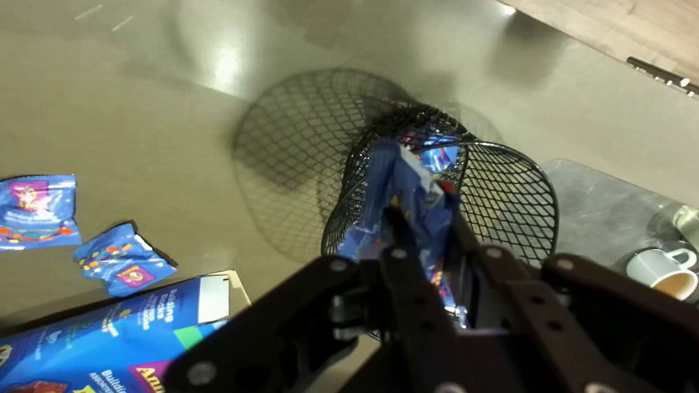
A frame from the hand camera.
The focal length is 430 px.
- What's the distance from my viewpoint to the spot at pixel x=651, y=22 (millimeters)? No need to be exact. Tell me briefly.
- Around 1177 mm.
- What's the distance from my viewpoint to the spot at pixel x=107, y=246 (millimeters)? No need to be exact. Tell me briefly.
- Around 385 mm.
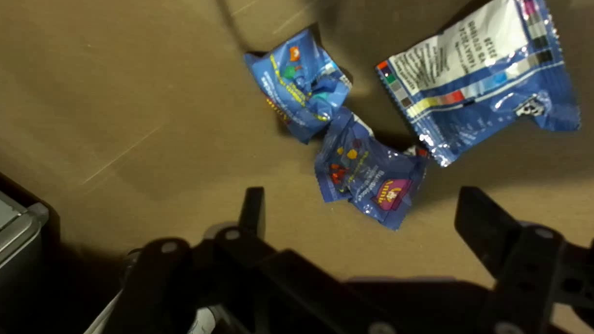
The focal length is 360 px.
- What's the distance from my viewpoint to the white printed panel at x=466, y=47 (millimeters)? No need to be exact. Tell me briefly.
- Around 164 mm.
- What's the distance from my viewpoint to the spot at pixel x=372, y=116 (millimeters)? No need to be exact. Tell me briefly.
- Around 220 mm.
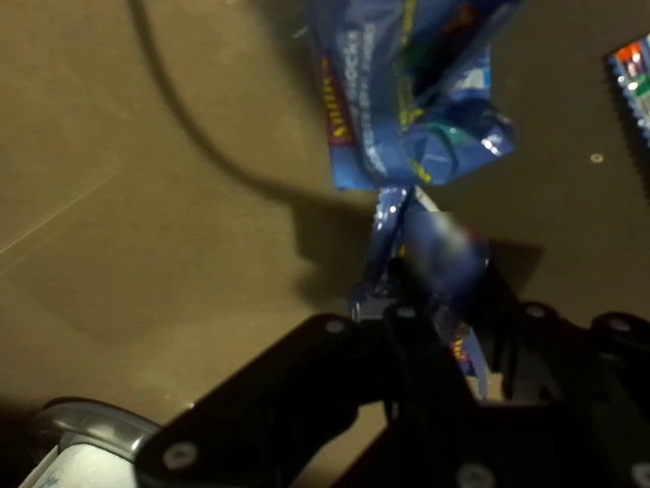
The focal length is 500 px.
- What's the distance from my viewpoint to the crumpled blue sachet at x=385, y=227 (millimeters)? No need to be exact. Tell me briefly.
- Around 156 mm.
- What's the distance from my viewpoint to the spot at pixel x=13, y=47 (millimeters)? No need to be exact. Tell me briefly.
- Around 186 mm.
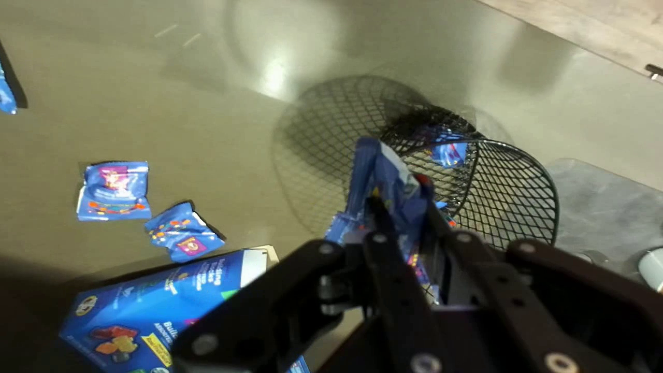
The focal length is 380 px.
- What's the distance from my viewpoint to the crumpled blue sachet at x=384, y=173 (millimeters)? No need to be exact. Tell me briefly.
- Around 167 mm.
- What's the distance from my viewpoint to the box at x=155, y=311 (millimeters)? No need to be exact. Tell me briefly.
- Around 436 mm.
